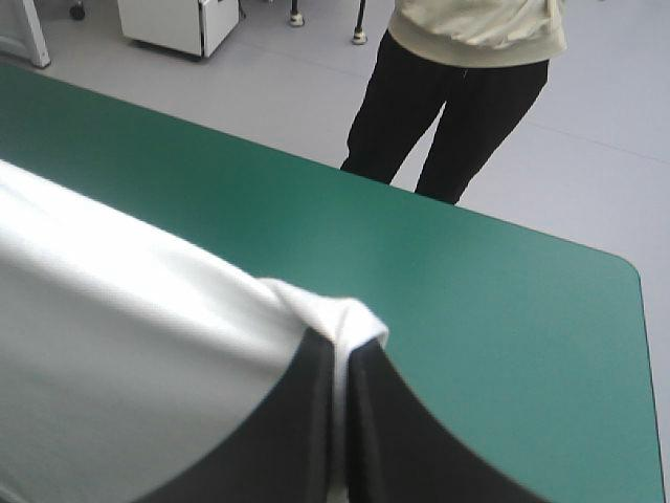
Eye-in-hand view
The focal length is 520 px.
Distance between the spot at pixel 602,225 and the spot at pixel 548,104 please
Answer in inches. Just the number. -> 30.9
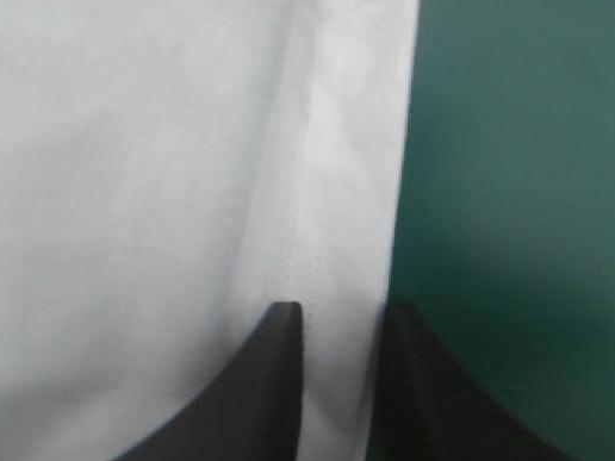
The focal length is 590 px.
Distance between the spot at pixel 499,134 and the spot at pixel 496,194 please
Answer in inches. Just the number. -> 0.5
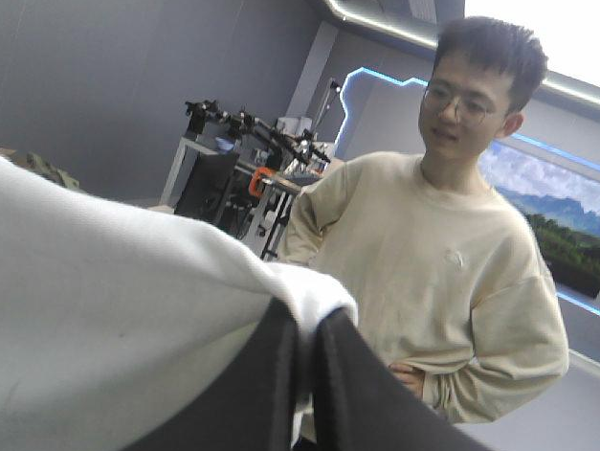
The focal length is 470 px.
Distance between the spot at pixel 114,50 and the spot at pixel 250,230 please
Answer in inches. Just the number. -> 57.8
